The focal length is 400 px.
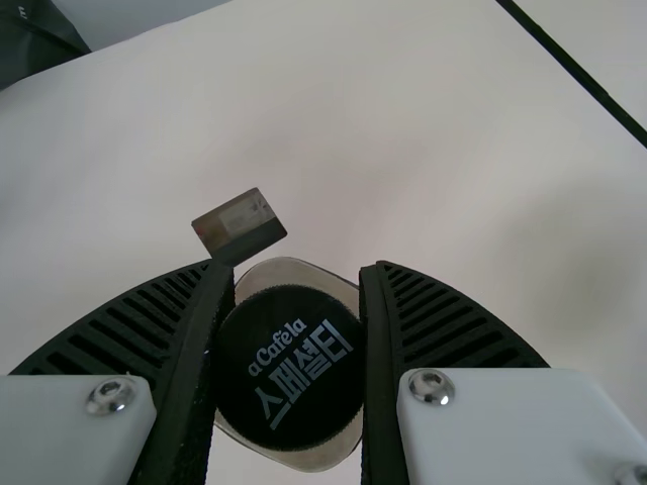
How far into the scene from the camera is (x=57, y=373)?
0.247 ft

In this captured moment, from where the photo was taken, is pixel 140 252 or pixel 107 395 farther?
pixel 140 252

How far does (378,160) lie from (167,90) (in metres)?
0.204

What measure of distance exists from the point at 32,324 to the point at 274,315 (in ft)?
0.895

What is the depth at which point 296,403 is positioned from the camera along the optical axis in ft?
0.305

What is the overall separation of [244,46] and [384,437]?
0.399 m

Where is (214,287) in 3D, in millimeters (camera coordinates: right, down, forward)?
(-30, 14, 108)

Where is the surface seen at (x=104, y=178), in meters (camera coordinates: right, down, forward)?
(-0.181, -0.048, 0.324)

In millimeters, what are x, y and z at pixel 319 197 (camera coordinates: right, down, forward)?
(-3, -33, 338)

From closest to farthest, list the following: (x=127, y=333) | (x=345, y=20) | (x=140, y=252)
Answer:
(x=127, y=333), (x=140, y=252), (x=345, y=20)

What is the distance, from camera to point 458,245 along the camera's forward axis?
1.102 feet

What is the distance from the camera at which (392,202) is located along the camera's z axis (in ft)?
1.127

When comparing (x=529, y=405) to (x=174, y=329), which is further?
(x=174, y=329)

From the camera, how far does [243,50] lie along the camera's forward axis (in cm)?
38.5

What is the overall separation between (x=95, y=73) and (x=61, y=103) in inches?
1.65

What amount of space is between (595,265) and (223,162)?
0.337 meters

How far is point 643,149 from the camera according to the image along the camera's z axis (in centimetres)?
39.2

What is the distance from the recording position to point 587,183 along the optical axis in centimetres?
37.1

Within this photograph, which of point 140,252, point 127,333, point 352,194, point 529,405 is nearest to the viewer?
point 529,405

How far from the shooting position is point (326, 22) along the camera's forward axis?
1.336 ft

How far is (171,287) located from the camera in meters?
0.106

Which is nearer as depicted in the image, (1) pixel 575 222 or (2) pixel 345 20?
(1) pixel 575 222

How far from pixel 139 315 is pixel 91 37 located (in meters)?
0.541
